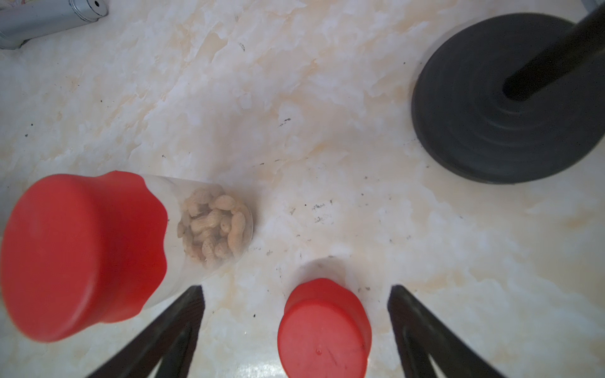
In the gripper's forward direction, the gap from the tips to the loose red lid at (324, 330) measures 24 millimeters.
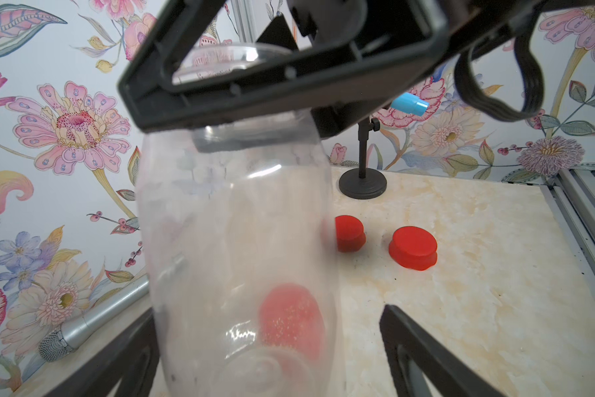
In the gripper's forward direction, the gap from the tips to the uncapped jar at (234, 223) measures 9 millimeters.
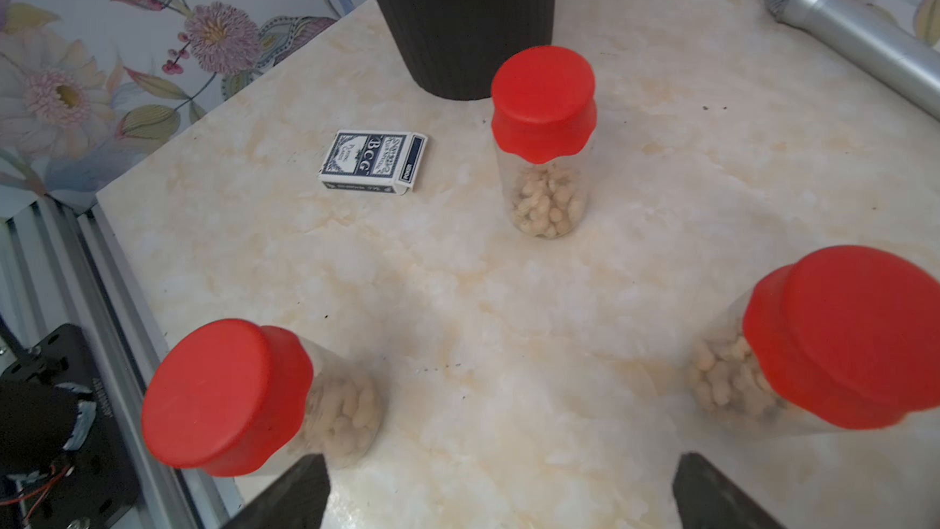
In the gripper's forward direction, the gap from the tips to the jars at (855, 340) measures 54 millimeters.
